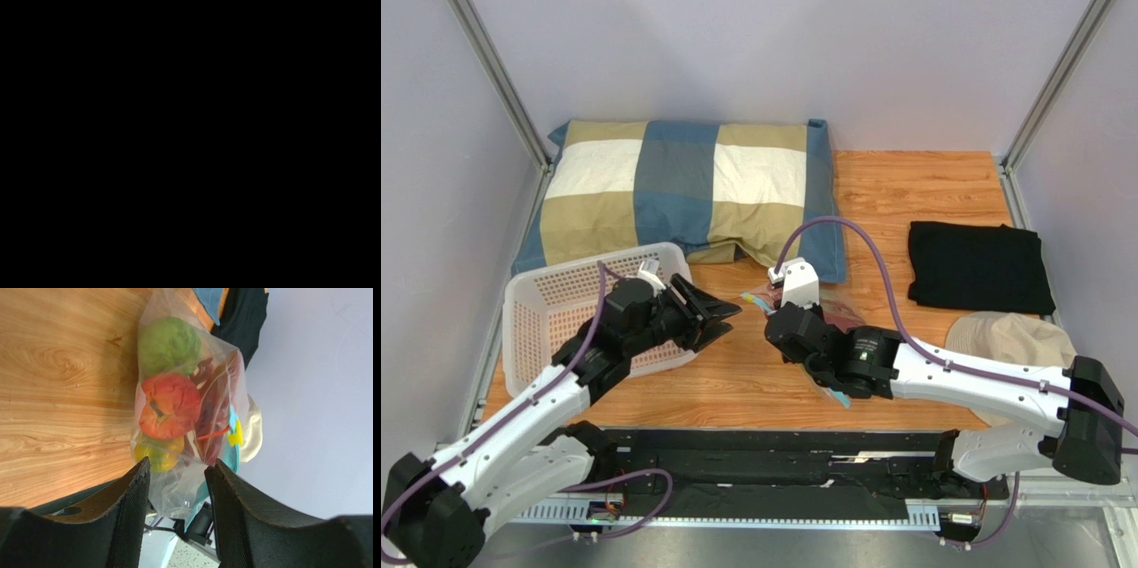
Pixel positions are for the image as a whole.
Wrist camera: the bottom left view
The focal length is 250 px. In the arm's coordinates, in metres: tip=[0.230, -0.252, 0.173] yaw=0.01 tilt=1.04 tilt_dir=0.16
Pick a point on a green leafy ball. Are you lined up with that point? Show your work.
Green leafy ball: pixel (169, 344)
Spot straight below the gripper: (16, 383)
Offset right in the image ≈ 0.102 m
Offset up in the image ≈ 0.016 m
Image right, in the arm's axes = (cos(yaw), sin(yaw)) = (cos(0.01), sin(0.01)) = (1.000, 0.010)
Image up, in the arm's axes = (-sin(yaw), cos(yaw)) = (-0.010, 1.000)
Move = offset right × image right + offset up × image up = 0.102 × (1.000, 0.010) + 0.016 × (-0.010, 1.000) = (0.102, 0.017) m
New position = tip + move = (0.230, -0.252) + (0.102, 0.017) = (0.332, -0.235) m
Distance to move = √(0.102² + 0.017²) = 0.103 m
Lined up (within 0.02 m)? 0.103 ≥ 0.02, so no
